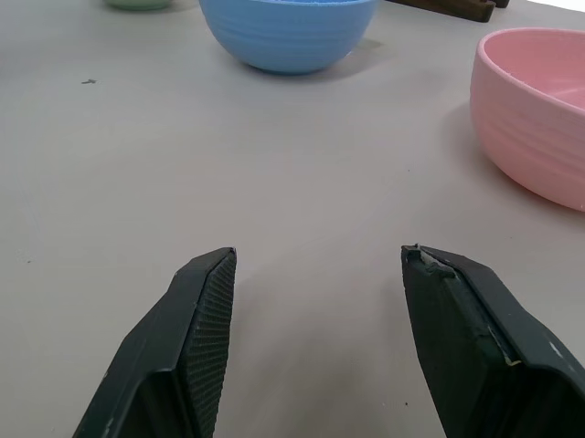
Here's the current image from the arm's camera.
Prompt: What distance is the spot at (508,323) from the camera at?
1: 61 mm
2: 144 mm
3: 94 mm
Response: 1

Prompt: From where this photo was taken, how far away is the spot at (470,264)?
1: 20 mm
2: 78 mm
3: 49 mm
4: 31 mm
Response: 2

Prompt: What's the 3D distance the spot at (416,272) to the spot at (312,315)?
1: 36 mm
2: 53 mm
Response: 1

Prompt: So how far away from us is the spot at (312,315) in this picture?
1: 111 mm
2: 206 mm
3: 385 mm
Response: 1

Prompt: depth check: the spot at (358,404) vs the spot at (267,297), which is farther
1: the spot at (358,404)
2: the spot at (267,297)
Response: 2

Prompt: Say the depth of the spot at (294,366).
1: 156 mm
2: 99 mm
Response: 2

